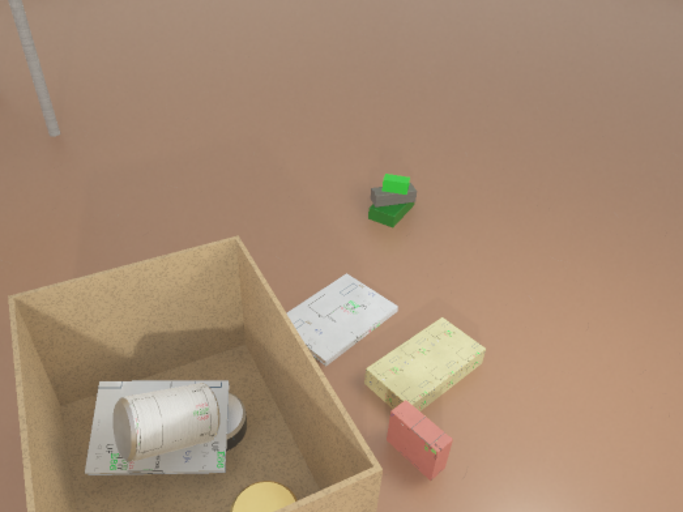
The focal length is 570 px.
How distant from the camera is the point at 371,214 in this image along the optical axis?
48.20 inches

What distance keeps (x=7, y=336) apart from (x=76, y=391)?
0.209 metres

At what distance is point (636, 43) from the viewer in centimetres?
219.2

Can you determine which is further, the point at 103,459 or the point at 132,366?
the point at 132,366

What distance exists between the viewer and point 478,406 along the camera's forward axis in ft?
2.843

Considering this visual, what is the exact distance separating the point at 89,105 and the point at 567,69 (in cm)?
153.4

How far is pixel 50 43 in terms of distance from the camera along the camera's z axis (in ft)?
6.617

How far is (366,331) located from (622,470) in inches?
16.24

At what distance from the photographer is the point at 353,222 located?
4.016 feet

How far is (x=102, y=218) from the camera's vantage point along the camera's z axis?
120.1cm

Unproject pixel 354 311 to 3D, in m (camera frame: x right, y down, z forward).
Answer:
(0.022, 0.096, 0.996)

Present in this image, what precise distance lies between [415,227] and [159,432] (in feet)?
2.371

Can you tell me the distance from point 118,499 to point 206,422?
6.64 inches

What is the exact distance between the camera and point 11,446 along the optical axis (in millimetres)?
778

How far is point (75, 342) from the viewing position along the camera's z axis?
77.5 centimetres

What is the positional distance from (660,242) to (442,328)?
58.1 cm

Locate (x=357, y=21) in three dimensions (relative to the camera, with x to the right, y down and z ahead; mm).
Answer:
(63, -943, 2314)

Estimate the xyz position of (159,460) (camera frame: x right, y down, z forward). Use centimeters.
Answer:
(-23.1, 26.0, 72.2)

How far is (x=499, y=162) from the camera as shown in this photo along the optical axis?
1449mm
